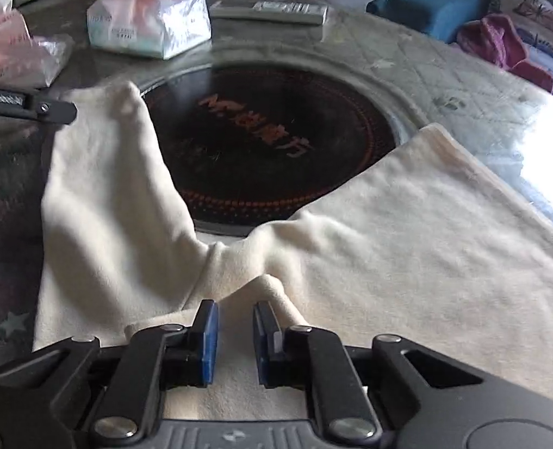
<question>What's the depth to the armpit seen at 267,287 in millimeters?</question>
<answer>Approx. 159 mm.</answer>
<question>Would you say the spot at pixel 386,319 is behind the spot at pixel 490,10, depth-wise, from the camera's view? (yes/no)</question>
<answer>No.</answer>
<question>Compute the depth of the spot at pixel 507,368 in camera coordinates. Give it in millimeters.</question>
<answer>Approx. 167 mm.</answer>
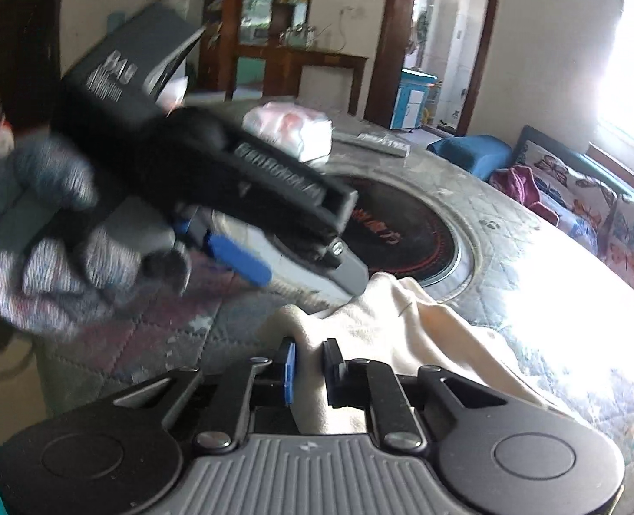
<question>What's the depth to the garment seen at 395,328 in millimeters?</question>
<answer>Approx. 200 mm.</answer>
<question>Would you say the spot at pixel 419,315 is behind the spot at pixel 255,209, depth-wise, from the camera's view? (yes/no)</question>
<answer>Yes.</answer>
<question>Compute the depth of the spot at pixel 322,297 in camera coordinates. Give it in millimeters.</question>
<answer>Approx. 250 mm.</answer>
